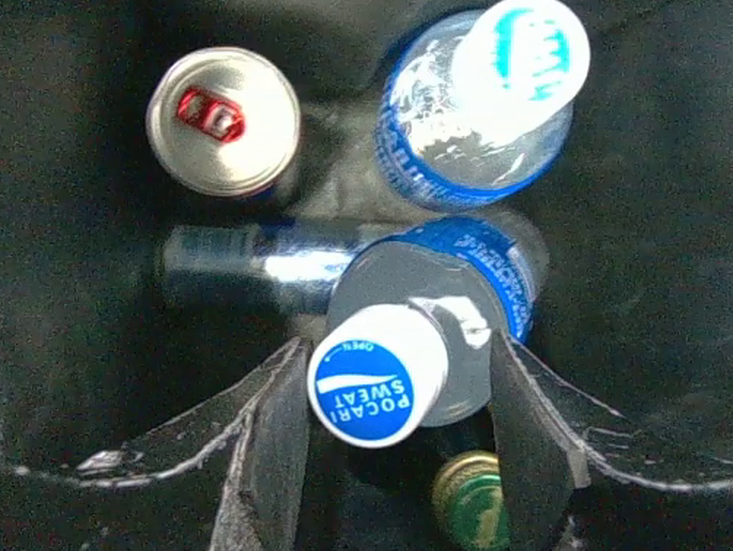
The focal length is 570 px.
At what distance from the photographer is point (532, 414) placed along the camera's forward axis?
0.10m

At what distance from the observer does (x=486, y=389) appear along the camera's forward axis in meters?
0.16

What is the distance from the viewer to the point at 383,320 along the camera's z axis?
0.402 ft

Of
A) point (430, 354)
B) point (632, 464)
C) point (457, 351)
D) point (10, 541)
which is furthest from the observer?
point (457, 351)

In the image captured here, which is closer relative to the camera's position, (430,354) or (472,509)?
(430,354)

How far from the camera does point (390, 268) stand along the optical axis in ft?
0.53

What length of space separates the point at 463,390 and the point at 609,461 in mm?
88

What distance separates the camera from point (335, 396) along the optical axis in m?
0.12

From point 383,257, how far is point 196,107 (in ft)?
0.30

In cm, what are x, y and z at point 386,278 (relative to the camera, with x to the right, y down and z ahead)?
(0.6, 0.1, 15.9)

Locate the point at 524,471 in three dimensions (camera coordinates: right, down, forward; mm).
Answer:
(30, 37, 105)

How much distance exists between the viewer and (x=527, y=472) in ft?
0.34

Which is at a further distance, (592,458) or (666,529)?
(592,458)

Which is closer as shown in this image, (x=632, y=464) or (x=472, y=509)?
(x=632, y=464)

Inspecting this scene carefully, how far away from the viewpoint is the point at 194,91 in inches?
8.01

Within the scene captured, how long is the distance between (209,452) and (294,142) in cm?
14.9

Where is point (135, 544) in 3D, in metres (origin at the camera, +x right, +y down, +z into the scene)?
(-0.022, 0.026, 0.056)

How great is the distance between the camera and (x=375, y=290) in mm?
158

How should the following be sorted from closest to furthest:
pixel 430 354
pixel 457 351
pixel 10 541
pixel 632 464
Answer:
pixel 10 541 → pixel 632 464 → pixel 430 354 → pixel 457 351

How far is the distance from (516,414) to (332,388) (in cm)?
3.8

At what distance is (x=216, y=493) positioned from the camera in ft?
0.25

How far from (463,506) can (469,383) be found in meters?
0.04
